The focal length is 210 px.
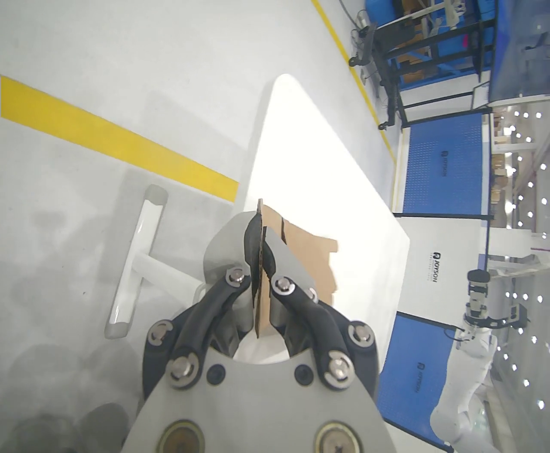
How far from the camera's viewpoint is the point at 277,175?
0.657 ft

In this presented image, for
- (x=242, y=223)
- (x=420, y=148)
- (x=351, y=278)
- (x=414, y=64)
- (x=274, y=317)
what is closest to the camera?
(x=274, y=317)

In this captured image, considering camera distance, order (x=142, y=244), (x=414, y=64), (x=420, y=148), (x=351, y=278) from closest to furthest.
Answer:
(x=351, y=278) < (x=142, y=244) < (x=414, y=64) < (x=420, y=148)

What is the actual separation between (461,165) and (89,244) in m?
4.037

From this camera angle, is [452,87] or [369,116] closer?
[369,116]

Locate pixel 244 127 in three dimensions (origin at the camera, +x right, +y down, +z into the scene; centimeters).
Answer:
(-8.4, -47.9, 94.9)

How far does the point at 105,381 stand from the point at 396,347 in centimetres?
353.0

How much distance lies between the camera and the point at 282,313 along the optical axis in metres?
0.085

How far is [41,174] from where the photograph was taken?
0.482 meters

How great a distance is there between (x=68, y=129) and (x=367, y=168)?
2.426 metres

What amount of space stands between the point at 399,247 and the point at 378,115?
2.358 m

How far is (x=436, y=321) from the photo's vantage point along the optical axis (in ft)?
8.458

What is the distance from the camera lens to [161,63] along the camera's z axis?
0.666 metres

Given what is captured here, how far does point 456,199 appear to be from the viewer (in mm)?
2695

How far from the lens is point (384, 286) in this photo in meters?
0.642

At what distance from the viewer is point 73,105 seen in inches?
20.31

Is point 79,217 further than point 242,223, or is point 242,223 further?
point 79,217

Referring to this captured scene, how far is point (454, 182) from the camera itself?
2742 mm

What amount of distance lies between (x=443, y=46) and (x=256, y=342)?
3.091 meters

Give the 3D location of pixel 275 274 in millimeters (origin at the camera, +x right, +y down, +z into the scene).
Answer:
(6, 20, 94)

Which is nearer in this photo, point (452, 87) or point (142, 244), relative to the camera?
point (142, 244)

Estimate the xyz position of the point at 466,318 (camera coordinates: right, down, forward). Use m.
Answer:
(0.634, 0.274, 0.592)

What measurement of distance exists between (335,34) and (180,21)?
1422mm
